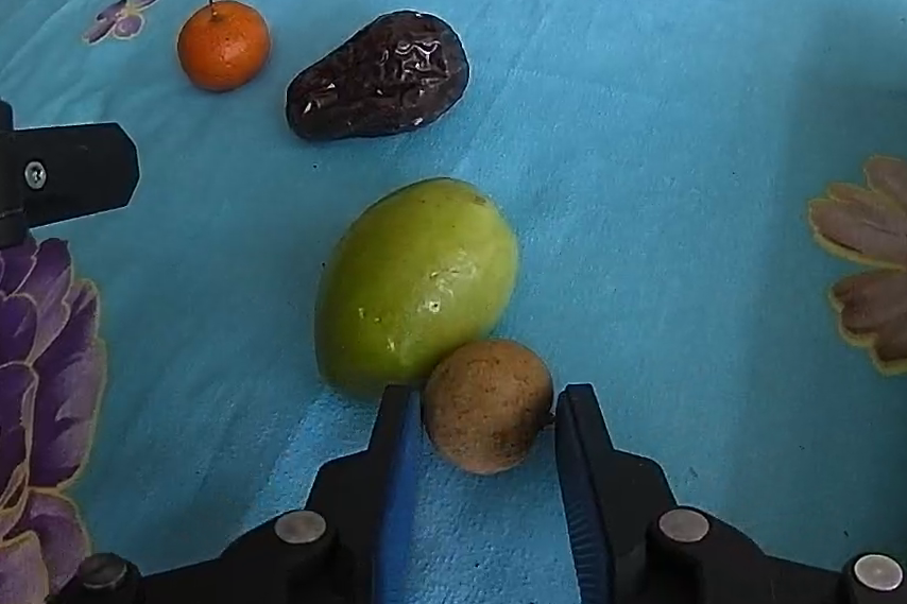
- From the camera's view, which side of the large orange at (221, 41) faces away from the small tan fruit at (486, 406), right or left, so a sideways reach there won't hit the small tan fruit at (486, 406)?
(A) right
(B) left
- B
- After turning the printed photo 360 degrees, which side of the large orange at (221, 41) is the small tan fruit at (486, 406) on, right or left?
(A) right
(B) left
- A
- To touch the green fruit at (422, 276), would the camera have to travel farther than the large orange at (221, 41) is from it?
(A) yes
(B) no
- B
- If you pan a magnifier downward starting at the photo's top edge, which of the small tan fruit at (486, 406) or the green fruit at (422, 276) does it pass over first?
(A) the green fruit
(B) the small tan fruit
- A
